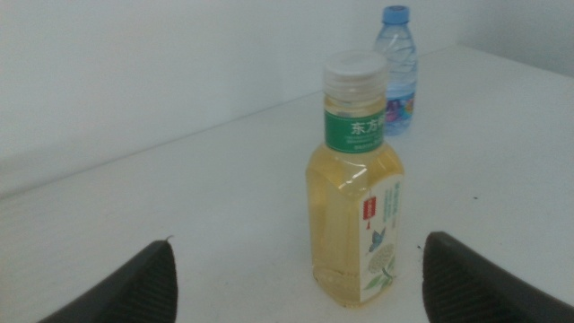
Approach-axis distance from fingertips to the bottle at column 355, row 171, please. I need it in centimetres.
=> It's 13.9 cm.
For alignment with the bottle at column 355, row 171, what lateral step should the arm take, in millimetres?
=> 40 mm right, approximately.
